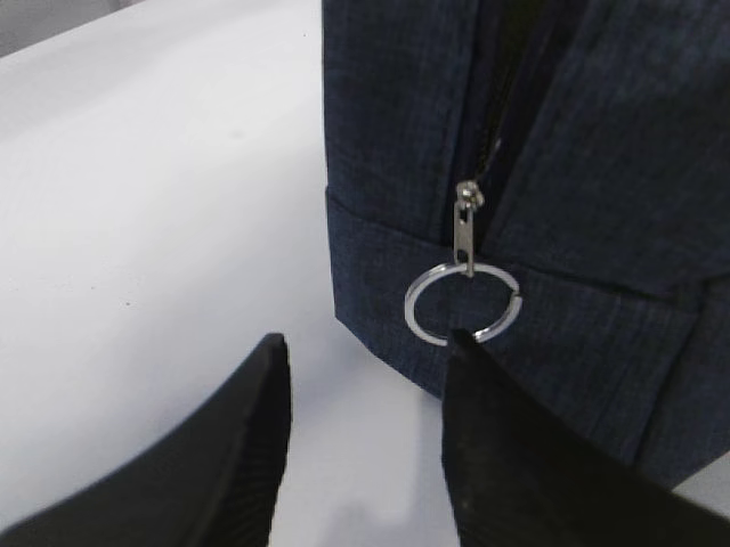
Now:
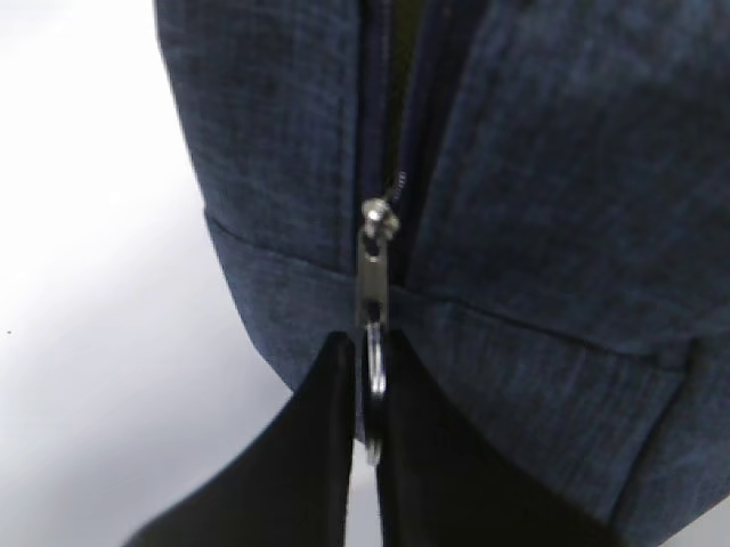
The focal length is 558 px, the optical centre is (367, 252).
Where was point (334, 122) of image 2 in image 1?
[441, 124]
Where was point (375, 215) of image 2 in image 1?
[467, 193]
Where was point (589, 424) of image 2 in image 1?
[623, 362]
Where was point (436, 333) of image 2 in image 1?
[504, 289]
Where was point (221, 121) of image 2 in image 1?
[357, 125]
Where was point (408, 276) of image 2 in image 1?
[486, 241]
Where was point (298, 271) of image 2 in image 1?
[397, 242]
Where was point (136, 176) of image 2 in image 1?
[231, 188]
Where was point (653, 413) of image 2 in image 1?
[673, 349]
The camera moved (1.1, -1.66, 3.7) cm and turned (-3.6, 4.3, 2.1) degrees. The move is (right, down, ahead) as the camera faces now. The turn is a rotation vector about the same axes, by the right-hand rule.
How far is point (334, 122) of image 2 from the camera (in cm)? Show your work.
Match in image 1: (441, 124)
Lens distortion: small
Corrected for the turn = (441, 124) rotated by (3.6, -4.3, -2.1) degrees = (394, 86)
Parallax in x = 394 - 334 = 60 px
Pixels from centre = 394 - 367 = 27 px
Depth = (focal length * move right - pixels from centre * move ahead) / parallax = (558 * 1.1 - 27 * 3.7) / 60 = (613.8 - 99.9) / 60 = 513.9 / 60 = 8.6 cm
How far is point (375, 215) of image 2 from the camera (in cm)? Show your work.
Match in image 1: (467, 193)
Lens distortion: small
Corrected for the turn = (467, 193) rotated by (3.6, -4.3, -2.1) degrees = (422, 155)
Parallax in y = 155 - 215 = -60 px
Pixels from centre = 155 - 252 = -97 px
Depth = (focal length * move down - pixels from centre * move ahead) / parallax = (558 * (-1.66) - (-97) * 3.7) / (-60) = (-926.28 - (-358.9)) / (-60) = -567.38 / (-60) = 9.5 cm
